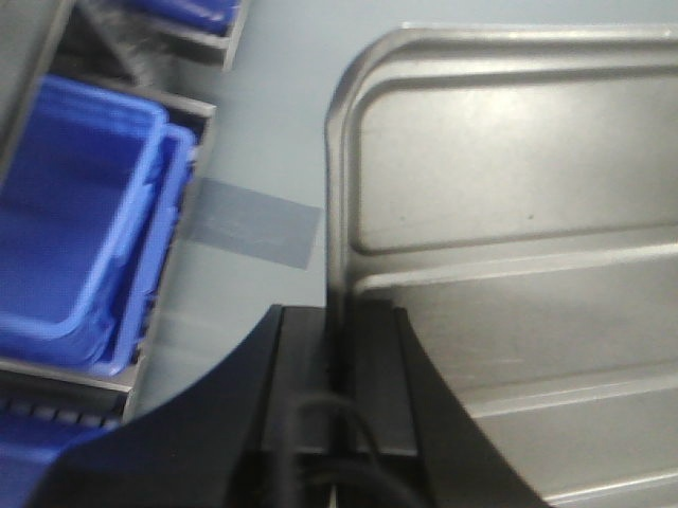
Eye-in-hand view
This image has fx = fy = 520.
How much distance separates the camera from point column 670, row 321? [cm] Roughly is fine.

17 cm

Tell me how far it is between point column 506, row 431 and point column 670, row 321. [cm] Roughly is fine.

6 cm

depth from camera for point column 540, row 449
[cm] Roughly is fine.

18 cm

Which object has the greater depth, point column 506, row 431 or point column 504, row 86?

point column 506, row 431

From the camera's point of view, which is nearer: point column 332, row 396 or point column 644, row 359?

point column 332, row 396

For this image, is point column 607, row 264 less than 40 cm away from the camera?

yep

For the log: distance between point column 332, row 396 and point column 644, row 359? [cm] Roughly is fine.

13 cm

